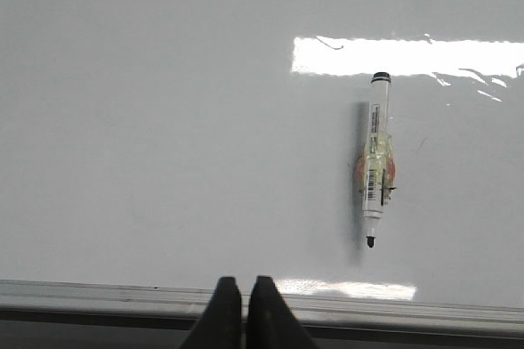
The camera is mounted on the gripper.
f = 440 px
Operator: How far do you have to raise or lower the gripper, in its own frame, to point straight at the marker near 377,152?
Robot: 2.2 cm down
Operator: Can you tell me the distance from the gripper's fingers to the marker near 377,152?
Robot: Approx. 24.0 cm
